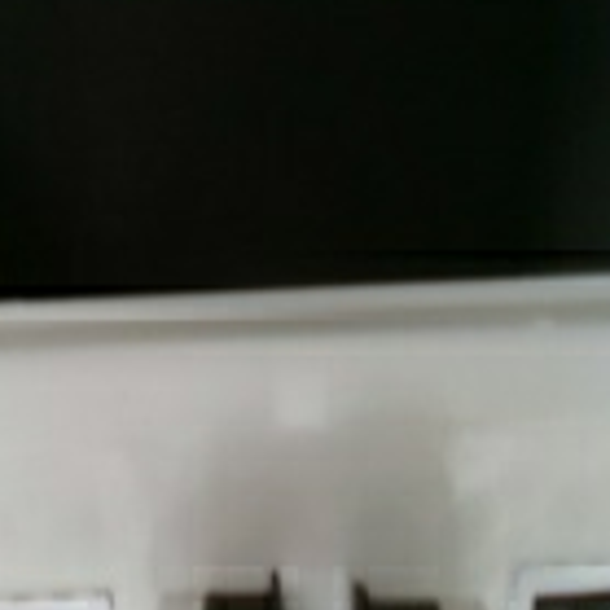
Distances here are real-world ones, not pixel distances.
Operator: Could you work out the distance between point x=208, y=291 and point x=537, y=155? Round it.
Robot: 3 inches
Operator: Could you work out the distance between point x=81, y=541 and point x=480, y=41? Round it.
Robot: 3 inches
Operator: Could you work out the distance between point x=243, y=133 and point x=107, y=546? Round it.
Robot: 2 inches
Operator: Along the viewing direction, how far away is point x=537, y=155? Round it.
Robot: 5 inches
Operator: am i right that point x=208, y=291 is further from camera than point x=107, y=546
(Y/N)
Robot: Y
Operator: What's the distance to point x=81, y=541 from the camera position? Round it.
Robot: 4 inches
